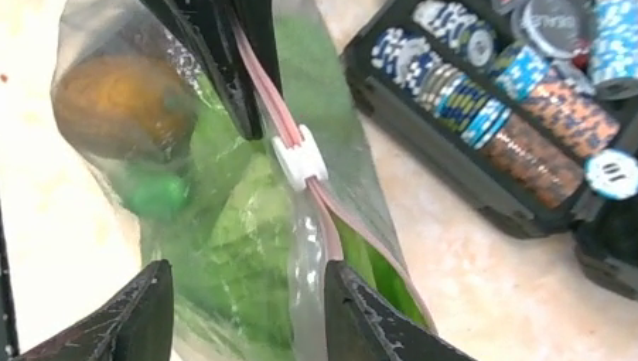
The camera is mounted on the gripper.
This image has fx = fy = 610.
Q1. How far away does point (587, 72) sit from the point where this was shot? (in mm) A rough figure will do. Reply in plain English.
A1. Point (587, 72) is at a depth of 493 mm.

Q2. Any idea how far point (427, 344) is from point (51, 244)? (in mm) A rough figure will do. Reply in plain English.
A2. The distance of point (427, 344) from point (51, 244) is about 384 mm.

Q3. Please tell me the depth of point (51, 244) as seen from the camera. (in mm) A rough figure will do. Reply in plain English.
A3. The image puts point (51, 244) at a depth of 419 mm.

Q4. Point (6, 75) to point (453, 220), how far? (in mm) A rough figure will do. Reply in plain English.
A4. Point (6, 75) and point (453, 220) are 362 mm apart.

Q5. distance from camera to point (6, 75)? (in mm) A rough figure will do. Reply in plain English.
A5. Point (6, 75) sits 440 mm from the camera.

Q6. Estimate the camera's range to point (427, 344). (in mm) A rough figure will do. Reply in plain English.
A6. The image puts point (427, 344) at a depth of 96 mm.

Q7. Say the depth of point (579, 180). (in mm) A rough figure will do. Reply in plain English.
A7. Relative to the camera, point (579, 180) sits at a depth of 452 mm.

